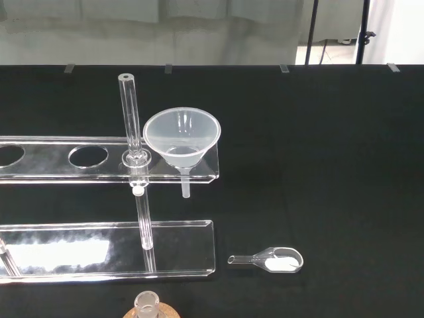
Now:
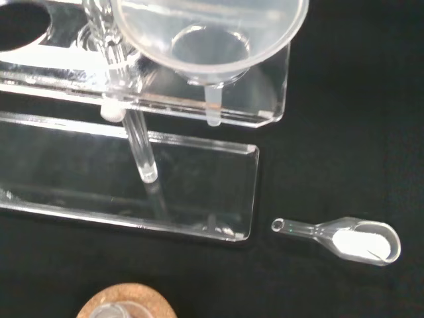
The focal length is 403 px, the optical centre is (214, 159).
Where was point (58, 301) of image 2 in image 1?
out of view
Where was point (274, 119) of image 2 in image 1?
[214, 177]
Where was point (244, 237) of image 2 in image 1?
[212, 270]
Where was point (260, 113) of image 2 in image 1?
[209, 175]
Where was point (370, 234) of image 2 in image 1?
[285, 257]
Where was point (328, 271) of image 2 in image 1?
[266, 282]
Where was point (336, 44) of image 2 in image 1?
[248, 160]
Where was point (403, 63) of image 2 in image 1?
[289, 165]
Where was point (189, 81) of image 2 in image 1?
[174, 167]
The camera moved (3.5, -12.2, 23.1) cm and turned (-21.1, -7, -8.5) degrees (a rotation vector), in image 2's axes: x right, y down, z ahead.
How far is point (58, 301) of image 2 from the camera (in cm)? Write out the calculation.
Same point in image 1: out of view, so can't triangulate
Depth by eye ≈ 32.8 cm
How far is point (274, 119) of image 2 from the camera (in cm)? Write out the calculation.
Same point in image 1: (214, 177)
Lens distortion: small
Corrected for the turn = (214, 177) rotated by (21.1, 7, 8.5) degrees = (274, 27)
Disparity in y = 27 − 119 = -92 px
Pixels from centre = 27 − 159 = -132 px
Depth = (focal length × move down − pixels from centre × move ahead) / disparity = (403 × (-12.2) − (-132) × 23.1) / (-92) = (-4916.6 − (-3049.2)) / (-92) = -1867.4 / (-92) = 20.3 cm
